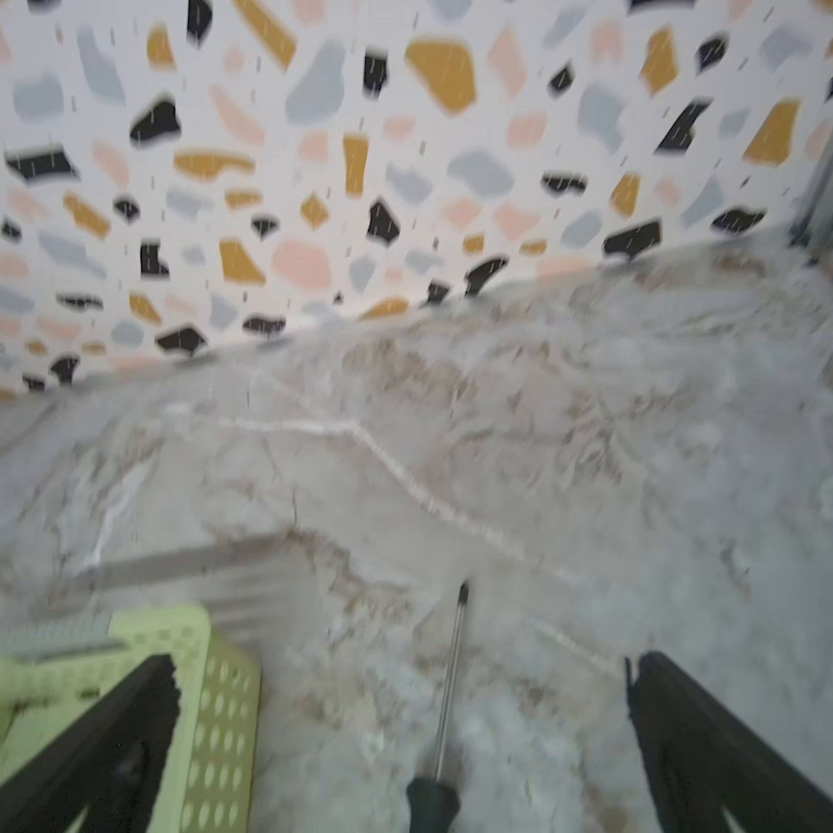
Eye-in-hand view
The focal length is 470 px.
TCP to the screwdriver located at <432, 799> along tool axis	67 mm
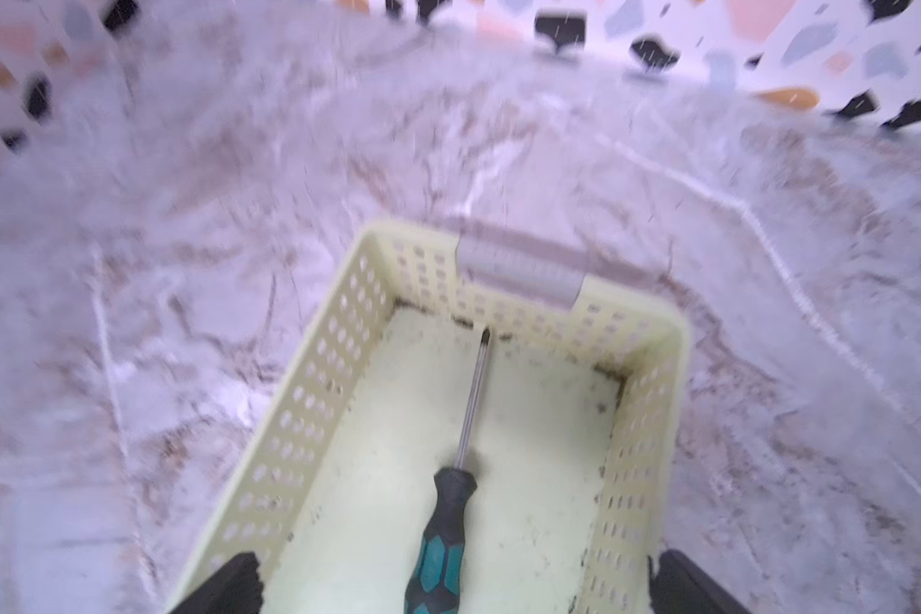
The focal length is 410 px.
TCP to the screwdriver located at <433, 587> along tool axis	86 mm
